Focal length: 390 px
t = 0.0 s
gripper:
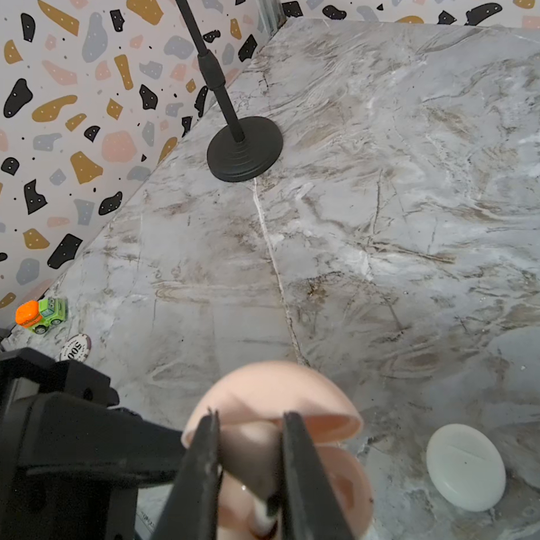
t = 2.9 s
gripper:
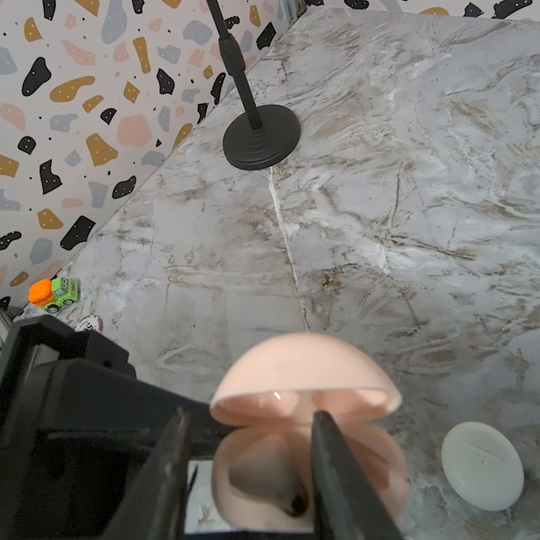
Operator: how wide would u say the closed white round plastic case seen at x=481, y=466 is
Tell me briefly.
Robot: roughly 50 millimeters
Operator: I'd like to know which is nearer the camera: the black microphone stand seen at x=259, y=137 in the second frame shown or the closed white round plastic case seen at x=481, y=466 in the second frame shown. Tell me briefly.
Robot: The closed white round plastic case is nearer the lens.
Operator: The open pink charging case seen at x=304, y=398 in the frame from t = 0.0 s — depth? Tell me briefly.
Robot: It's 102 millimeters away.
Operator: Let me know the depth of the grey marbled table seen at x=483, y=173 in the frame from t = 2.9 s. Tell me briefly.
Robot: The depth is 418 millimeters.
